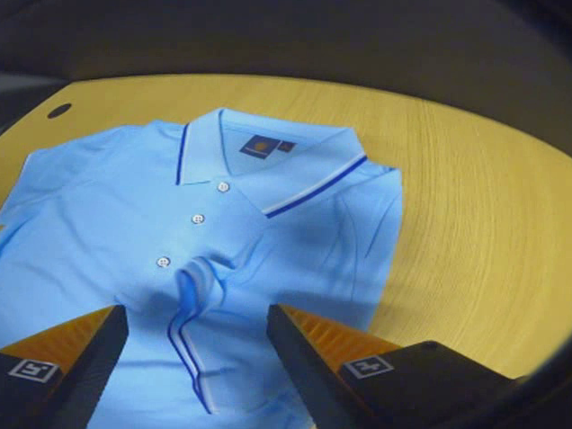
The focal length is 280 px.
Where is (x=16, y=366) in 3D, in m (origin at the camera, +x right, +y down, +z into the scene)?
(-0.079, 0.060, 0.038)

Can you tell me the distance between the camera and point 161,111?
0.31 m

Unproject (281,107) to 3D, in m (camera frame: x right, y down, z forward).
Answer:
(0.004, -0.147, 0.311)

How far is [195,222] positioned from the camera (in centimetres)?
22.0

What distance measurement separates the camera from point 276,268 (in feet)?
0.68

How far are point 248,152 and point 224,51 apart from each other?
188mm

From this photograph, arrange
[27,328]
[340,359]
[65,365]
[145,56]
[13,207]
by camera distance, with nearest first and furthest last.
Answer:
[65,365] < [340,359] < [27,328] < [13,207] < [145,56]

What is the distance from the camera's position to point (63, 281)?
180 millimetres

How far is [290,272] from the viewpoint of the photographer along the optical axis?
0.672 feet

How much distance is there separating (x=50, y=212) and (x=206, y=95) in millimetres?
265

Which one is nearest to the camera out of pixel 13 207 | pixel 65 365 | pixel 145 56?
pixel 65 365

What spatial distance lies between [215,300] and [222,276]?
0.072ft

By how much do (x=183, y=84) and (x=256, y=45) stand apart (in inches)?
5.52

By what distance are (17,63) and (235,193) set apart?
24.53 inches

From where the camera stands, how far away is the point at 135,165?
252 millimetres

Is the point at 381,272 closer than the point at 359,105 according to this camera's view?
Yes

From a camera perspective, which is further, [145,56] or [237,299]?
[145,56]

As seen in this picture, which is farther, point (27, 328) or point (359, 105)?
point (359, 105)

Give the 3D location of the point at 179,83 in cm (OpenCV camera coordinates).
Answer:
(-14.5, -23.1, 34.8)

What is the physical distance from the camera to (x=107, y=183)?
0.24 metres

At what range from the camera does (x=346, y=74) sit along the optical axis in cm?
30.9

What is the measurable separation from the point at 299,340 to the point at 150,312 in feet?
0.43

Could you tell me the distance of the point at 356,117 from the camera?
30.7cm
